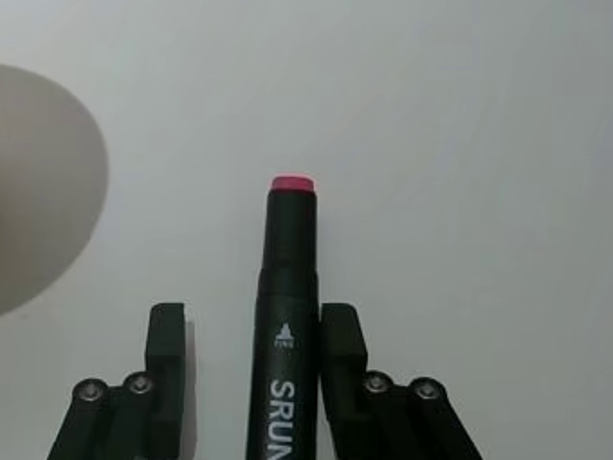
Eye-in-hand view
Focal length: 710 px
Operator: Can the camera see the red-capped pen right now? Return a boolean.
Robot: True
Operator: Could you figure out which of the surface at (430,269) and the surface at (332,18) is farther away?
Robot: The surface at (332,18) is more distant.
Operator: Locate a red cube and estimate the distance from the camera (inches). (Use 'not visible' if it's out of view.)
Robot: not visible
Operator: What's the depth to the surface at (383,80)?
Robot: The camera is 9.4 inches from the surface at (383,80).
